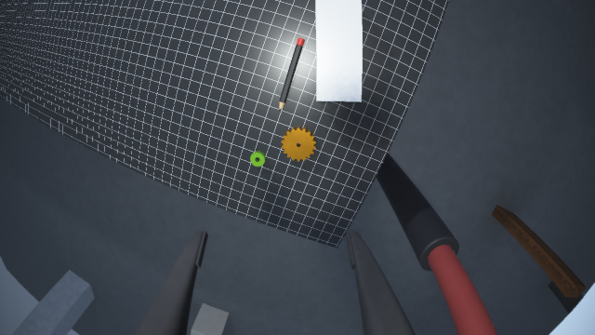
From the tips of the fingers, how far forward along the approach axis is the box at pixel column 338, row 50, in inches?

9.6 inches or so.

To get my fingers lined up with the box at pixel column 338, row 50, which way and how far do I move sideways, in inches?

Should be 2.8 inches right.

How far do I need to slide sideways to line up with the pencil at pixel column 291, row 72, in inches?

0.4 inches right, more or less.

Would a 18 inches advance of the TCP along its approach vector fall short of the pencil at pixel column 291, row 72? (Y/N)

N

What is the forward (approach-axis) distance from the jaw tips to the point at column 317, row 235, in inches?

Looks like 7.4 inches.

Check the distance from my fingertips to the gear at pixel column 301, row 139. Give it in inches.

Close to 9.8 inches.

